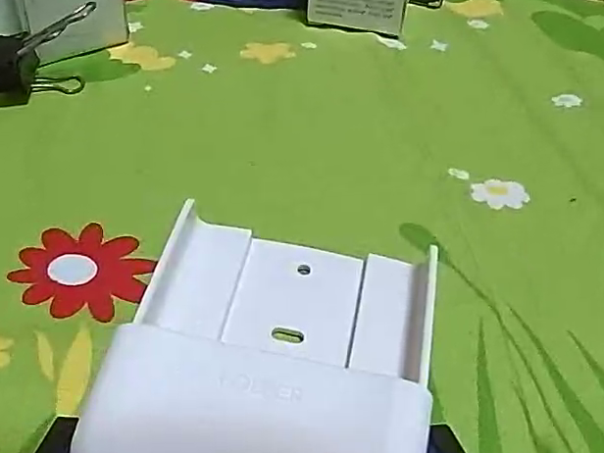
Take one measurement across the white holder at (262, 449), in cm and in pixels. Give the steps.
Real size ≈ 5.9 cm
Edge pixels: (104, 356), (429, 425)
Apparent size = √((429 − 104)² + (425 − 356)²) = 332 px
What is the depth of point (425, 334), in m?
0.11
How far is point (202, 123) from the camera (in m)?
0.20
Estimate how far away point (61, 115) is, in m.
0.20
